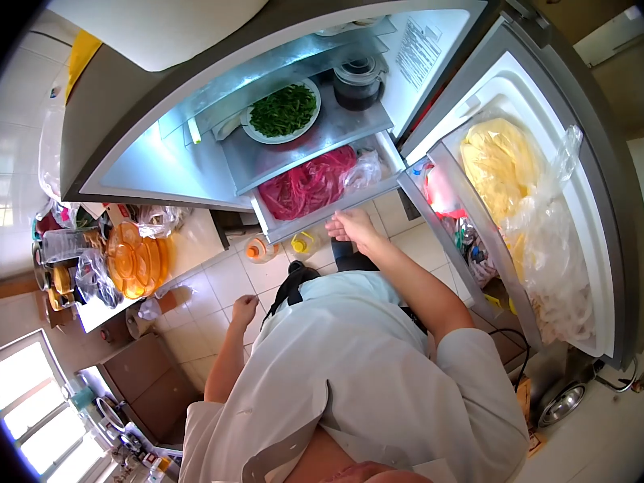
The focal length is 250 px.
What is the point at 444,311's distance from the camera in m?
0.380

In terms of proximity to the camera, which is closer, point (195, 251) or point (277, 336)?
point (277, 336)

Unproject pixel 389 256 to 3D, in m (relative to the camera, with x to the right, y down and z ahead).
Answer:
(0.134, 0.030, 0.477)

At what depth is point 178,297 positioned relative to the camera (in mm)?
1703

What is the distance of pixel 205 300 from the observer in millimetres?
1659

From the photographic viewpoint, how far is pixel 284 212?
69.5 centimetres

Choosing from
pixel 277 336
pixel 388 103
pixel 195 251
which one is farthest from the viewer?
pixel 195 251

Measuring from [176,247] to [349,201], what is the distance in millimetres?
594

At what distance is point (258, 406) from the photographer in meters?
0.244

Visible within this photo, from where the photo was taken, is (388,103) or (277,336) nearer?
(277,336)

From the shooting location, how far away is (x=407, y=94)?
1.313ft

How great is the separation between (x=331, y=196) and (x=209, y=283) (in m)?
1.323

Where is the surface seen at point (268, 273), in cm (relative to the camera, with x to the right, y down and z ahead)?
(-34.7, 20.2, 155.5)

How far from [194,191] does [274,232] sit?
0.248 m

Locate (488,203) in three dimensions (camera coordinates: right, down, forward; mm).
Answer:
(197, -47, 242)

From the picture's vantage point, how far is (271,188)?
664 mm

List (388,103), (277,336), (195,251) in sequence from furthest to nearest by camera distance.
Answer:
(195,251), (388,103), (277,336)

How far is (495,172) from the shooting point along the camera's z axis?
0.231 m

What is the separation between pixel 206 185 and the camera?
0.488 meters

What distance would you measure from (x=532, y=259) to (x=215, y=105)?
574 millimetres

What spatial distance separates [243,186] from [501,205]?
1.932 feet

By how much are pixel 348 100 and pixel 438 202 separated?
305 mm
